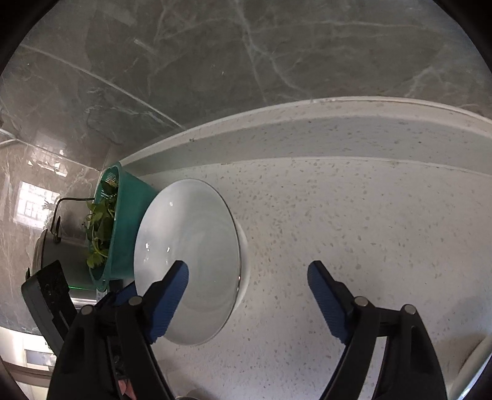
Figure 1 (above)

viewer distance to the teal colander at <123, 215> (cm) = 19
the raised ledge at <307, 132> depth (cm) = 13
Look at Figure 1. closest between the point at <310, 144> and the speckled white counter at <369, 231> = speckled white counter at <369, 231>
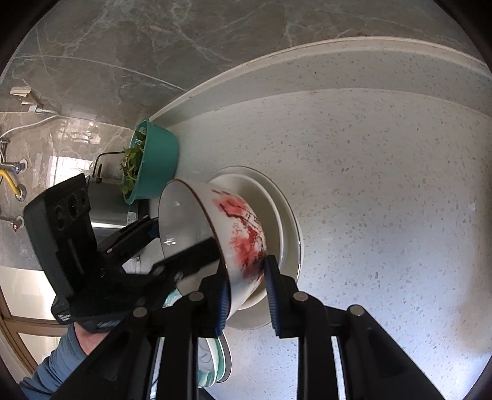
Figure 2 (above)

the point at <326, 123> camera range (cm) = 16
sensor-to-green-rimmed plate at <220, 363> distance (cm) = 20
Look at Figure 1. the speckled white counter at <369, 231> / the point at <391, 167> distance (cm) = 6
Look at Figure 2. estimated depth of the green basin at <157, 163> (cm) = 32
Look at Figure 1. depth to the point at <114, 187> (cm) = 26
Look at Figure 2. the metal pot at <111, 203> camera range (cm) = 36
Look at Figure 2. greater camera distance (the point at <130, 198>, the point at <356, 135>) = point at <130, 198>
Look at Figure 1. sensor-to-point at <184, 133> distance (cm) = 18
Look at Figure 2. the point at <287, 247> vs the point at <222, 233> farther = point at <287, 247>
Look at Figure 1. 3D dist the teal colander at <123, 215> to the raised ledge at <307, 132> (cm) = 22
